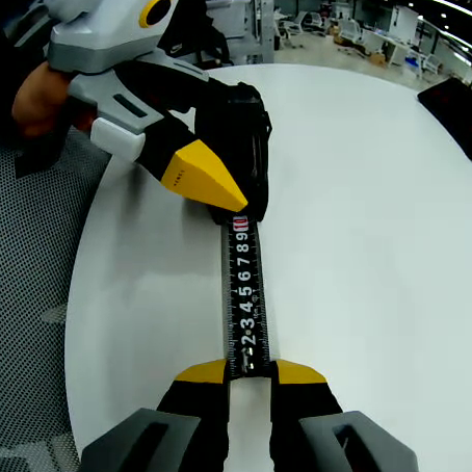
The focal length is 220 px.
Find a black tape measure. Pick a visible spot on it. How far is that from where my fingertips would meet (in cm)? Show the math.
Where the fingertips would meet: at (257, 351), depth: about 12.5 cm
Black tape measure: at (246, 337), depth: about 11.1 cm
Ahead = object depth - fingertip depth = 11.1 - 12.5 = -1.4 cm
Right of the fingertips: about -0.6 cm
Down from the fingertips: about -1.6 cm
Distance = sqrt(ahead^2 + right^2 + down^2) = sqrt((-1.4)^2 + (-0.6)^2 + (-1.6)^2) = 2.2 cm
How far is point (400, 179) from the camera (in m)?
0.188
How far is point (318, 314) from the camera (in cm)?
13.7
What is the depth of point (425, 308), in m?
0.133
